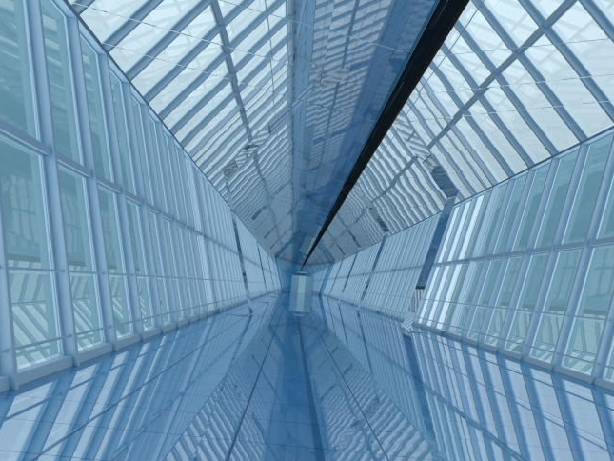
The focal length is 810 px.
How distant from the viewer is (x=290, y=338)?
17.0 meters

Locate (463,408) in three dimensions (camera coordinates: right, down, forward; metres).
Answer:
(1.56, 1.70, 8.77)

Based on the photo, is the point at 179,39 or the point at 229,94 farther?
the point at 229,94

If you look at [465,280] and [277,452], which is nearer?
[277,452]

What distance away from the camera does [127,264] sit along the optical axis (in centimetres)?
1318

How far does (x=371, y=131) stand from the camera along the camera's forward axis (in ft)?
46.8

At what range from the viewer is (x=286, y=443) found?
5966 mm

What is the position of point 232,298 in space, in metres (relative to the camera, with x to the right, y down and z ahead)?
(-2.25, 1.95, 25.63)

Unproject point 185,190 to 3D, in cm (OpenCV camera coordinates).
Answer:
(-345, -113, 2328)

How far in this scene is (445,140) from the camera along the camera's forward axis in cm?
1505

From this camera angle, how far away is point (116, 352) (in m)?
10.9

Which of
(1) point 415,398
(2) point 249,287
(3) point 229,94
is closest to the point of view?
(1) point 415,398

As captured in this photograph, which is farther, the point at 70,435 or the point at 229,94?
the point at 229,94

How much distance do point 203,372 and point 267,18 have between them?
4006 millimetres

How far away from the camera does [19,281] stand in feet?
80.3

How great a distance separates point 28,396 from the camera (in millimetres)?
6831

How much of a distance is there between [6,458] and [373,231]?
4066cm

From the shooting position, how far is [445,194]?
87.6 ft

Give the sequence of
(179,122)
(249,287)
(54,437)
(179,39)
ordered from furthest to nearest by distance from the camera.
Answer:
(249,287) > (179,122) > (179,39) > (54,437)

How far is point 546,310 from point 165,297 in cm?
1408

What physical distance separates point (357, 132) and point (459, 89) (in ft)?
11.6

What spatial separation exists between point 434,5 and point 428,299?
19.2m

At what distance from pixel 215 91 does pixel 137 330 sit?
4055 millimetres
